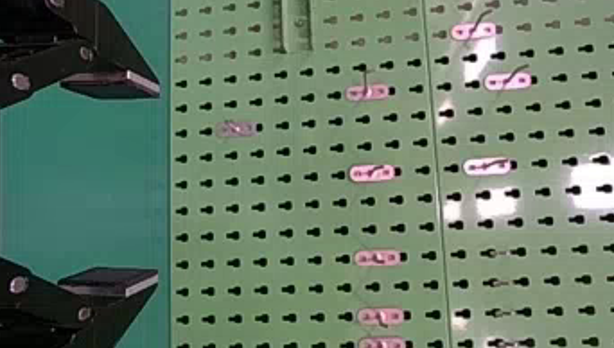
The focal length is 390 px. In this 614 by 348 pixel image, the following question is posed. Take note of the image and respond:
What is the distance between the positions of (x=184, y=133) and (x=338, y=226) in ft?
1.135

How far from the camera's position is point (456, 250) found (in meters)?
0.642

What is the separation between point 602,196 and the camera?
61.7 cm

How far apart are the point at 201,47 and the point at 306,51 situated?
208 millimetres

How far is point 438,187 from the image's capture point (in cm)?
66.3

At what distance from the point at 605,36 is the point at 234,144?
2.246ft

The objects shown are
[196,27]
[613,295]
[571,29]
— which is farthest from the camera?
[196,27]

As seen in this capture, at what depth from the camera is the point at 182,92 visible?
762mm

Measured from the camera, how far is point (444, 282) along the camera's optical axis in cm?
64.0

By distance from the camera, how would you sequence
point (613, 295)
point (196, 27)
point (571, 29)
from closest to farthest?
point (613, 295) → point (571, 29) → point (196, 27)

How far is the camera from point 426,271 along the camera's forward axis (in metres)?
0.647

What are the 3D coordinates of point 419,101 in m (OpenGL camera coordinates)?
(0.202, 0.130, -0.689)

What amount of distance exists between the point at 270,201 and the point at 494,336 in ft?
1.451

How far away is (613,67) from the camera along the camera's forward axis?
0.643m

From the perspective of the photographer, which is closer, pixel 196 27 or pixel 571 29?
pixel 571 29

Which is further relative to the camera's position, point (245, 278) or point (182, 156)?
point (182, 156)

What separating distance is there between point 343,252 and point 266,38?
1.406 feet

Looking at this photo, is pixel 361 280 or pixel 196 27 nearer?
pixel 361 280

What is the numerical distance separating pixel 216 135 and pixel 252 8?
0.855 ft

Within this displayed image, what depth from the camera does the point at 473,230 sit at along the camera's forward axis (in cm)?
64.4

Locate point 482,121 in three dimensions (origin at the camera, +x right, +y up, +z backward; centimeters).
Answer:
(30.7, 9.3, -66.6)

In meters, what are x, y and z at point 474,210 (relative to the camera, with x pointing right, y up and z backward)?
(0.287, -0.063, -0.648)

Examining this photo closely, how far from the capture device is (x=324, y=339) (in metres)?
0.657
